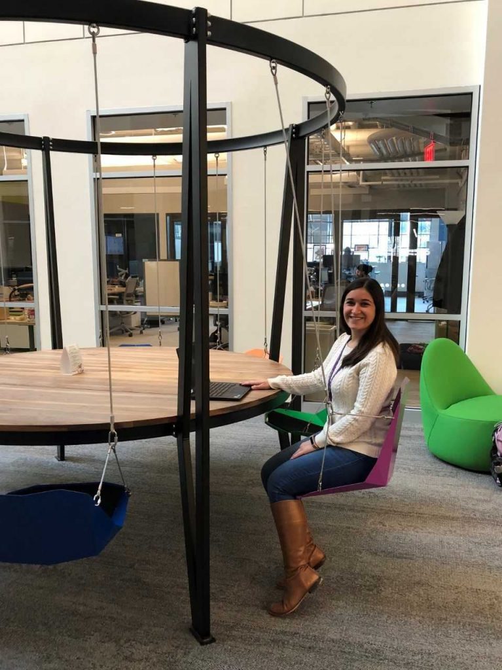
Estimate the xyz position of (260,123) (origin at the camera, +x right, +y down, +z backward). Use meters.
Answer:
(0.09, -1.85, -4.65)

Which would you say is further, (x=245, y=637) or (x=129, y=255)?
(x=129, y=255)

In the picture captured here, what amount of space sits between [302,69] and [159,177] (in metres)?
3.34

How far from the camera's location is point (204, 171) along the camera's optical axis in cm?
175

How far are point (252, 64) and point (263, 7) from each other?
0.45 metres

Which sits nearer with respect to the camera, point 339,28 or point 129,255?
point 339,28

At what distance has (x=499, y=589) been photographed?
2240 millimetres

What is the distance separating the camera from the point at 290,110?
4566 millimetres

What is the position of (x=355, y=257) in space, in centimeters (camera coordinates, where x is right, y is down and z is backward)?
(94, -69, -476)

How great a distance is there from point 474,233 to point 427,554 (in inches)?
105

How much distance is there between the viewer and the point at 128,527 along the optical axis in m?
2.78

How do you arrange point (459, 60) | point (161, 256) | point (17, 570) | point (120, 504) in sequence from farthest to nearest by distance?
1. point (161, 256)
2. point (459, 60)
3. point (17, 570)
4. point (120, 504)

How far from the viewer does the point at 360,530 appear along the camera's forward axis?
2758mm

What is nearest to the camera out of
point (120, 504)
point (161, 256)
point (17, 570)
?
point (120, 504)

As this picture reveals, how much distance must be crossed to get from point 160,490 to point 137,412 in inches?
53.3

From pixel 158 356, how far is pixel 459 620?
2126mm

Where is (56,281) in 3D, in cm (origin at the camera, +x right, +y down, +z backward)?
(-143, -40, -392)

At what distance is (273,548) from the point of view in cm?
257

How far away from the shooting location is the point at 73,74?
4.93 meters

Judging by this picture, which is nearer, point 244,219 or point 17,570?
point 17,570

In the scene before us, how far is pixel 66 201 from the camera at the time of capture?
5.11 m

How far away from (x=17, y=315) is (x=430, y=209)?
165 inches

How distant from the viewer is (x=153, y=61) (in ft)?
15.6
